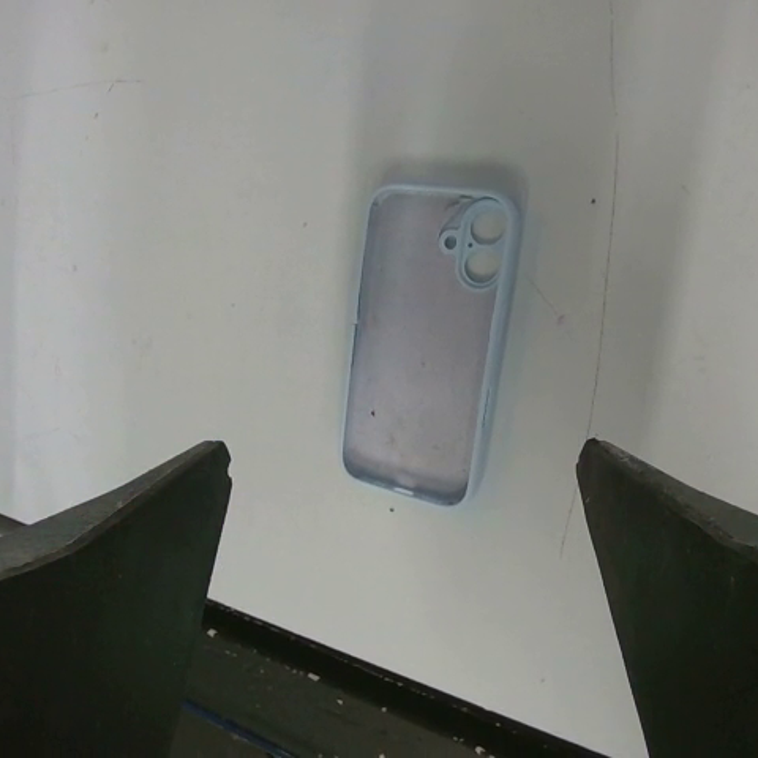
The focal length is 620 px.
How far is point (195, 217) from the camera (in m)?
0.355
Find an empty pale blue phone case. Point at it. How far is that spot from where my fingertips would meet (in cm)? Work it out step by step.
Where the fingertips would meet: pixel (403, 453), depth: about 14.9 cm
Empty pale blue phone case: pixel (430, 363), depth: about 30.4 cm
Forward = object depth - fingertip depth = 30.4 - 14.9 = 15.5 cm
Right of the fingertips: about 1.2 cm
Down from the fingertips: about -2.6 cm
Total distance = sqrt(forward^2 + right^2 + down^2) = sqrt(15.5^2 + 1.2^2 + (-2.6)^2) = 15.8 cm
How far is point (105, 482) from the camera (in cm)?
41.6
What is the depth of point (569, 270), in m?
0.272
